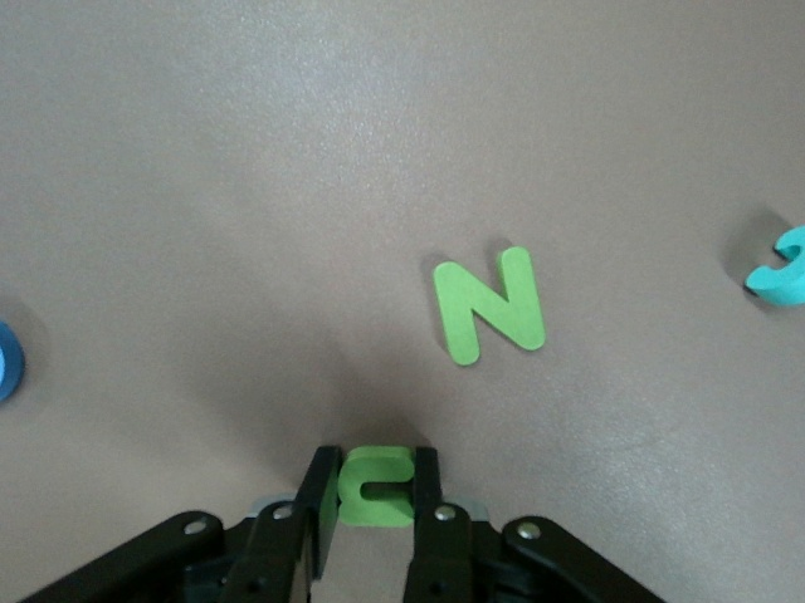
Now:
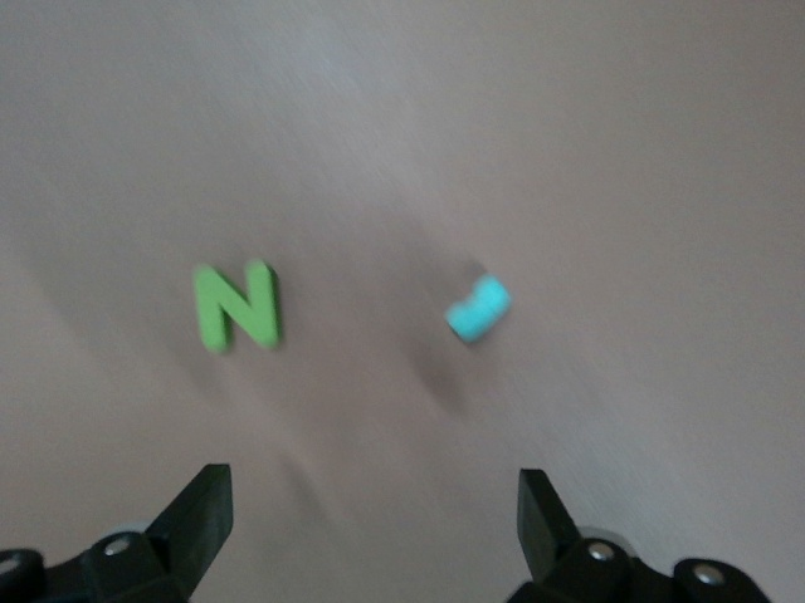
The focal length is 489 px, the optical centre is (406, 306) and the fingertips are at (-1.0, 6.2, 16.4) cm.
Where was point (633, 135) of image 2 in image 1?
out of view
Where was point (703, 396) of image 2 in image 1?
out of view
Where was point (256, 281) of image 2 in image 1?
[516, 268]
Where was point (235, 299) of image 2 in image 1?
[488, 295]
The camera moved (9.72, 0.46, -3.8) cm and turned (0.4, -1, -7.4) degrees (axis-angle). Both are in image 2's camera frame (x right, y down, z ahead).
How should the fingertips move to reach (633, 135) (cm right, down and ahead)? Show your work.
Match in image 1: out of view, so can't triangulate
Estimated depth ≈ 18.8 cm
Right of the camera = (x − centre x) × depth / focal length = (633 − 406) × 18.8 / 489 = 8.7 cm
Down from the camera = (y − centre y) × depth / focal length = (135 − 306) × 18.8 / 489 = -6.6 cm
From the fingertips = (right, down, depth) − fingertips = (8.7, -6.6, 18.8) − (-1.0, 6.2, 16.4) = (9.7, -12.8, 2.4) cm
Is that point where the fingertips would close? no
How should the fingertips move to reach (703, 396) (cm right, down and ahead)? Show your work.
Match in image 1: out of view, so can't triangulate
Estimated depth ≈ 19.7 cm
Right of the camera ≈ 12.1 cm
Down from the camera ≈ 3.7 cm
From the fingertips = (right, down, depth) − fingertips = (12.1, 3.7, 19.7) − (-1.0, 6.2, 16.4) = (13.1, -2.5, 3.3) cm
Is that point where the fingertips would close? no
